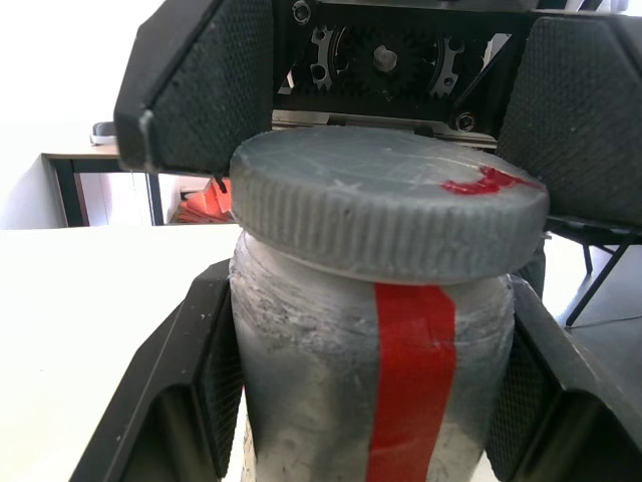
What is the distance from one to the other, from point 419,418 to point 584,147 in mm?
50

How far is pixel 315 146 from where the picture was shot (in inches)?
2.75

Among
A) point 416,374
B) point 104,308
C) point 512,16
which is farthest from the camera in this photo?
point 104,308

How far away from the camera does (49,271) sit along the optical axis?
0.425 metres

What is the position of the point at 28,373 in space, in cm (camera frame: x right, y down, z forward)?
(-21.3, 9.6, 28.5)

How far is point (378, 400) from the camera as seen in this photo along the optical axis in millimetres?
59

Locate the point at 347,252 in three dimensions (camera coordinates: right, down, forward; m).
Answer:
(0.004, 0.001, 0.053)

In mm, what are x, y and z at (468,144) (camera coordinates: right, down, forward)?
(42, -27, 111)

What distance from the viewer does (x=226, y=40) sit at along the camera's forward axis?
0.204 ft

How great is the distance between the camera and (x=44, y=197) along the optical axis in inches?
37.82

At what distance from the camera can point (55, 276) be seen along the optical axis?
1.368 feet

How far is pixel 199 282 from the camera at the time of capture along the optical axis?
76 mm

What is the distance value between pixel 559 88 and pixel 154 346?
81 mm

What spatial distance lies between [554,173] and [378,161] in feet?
0.102

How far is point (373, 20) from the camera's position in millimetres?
98

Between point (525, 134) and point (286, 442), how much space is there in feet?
0.236

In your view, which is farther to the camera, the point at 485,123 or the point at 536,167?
the point at 485,123

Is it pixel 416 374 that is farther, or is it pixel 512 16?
pixel 512 16

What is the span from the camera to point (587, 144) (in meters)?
0.061

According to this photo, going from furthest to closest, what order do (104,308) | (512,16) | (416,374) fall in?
(104,308), (512,16), (416,374)

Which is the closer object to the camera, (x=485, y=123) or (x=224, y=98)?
(x=224, y=98)

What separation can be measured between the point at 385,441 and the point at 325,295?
2.5cm

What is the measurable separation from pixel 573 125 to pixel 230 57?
0.058 meters
